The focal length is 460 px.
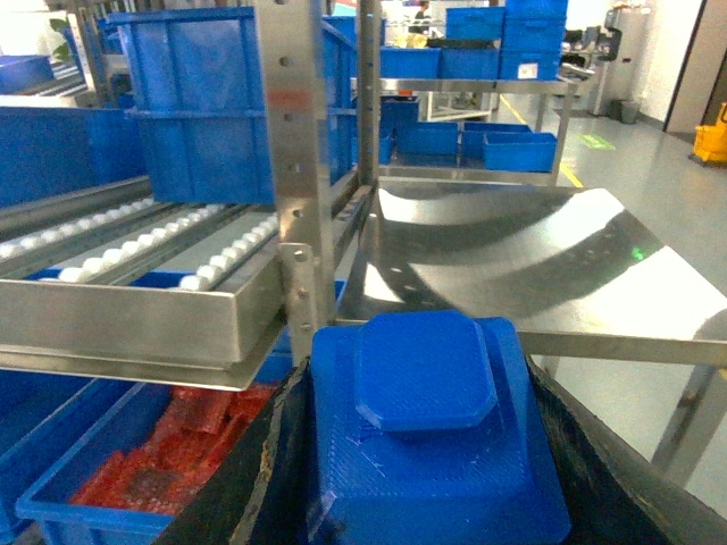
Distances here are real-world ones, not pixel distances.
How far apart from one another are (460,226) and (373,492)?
0.86m

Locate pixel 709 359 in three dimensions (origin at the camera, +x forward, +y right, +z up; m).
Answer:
(0.573, 0.418, -0.096)

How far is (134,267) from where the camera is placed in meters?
0.61

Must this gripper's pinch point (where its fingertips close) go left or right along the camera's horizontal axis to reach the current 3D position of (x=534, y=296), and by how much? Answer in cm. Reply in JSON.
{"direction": "right", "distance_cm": 22.0}

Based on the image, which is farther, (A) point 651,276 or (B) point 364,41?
(B) point 364,41

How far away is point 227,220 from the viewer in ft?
2.90

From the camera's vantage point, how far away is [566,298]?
2.141 feet

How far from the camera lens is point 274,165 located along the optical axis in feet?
1.54

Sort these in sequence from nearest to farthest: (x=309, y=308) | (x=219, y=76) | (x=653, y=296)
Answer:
(x=309, y=308) < (x=653, y=296) < (x=219, y=76)

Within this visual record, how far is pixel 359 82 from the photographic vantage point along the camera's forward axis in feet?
3.33

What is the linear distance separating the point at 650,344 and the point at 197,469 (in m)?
0.75

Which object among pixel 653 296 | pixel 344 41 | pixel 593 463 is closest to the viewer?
pixel 593 463

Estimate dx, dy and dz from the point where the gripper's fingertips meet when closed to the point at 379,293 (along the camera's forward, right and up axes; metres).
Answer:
(0.564, -0.001, 0.007)

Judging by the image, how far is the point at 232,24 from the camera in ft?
2.47

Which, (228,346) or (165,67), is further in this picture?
(165,67)

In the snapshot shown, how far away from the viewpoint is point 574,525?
0.226 feet

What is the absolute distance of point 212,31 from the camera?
2.504 ft

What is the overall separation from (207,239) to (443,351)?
31.43 inches

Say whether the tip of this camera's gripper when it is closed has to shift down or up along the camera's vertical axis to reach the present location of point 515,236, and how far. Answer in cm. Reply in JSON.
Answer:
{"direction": "up", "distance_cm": 10.8}

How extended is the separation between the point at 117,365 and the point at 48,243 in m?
0.34

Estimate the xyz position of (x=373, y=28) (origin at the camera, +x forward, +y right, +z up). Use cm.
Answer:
(97.2, -0.4, 54.1)

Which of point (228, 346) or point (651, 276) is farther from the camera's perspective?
point (651, 276)

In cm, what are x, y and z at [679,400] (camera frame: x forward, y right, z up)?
(64.4, 42.9, -16.6)

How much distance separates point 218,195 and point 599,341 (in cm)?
69.9

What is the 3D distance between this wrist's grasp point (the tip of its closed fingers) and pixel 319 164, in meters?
0.40

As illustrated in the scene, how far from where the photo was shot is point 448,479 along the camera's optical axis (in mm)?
67

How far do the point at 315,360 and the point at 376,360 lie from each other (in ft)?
0.05
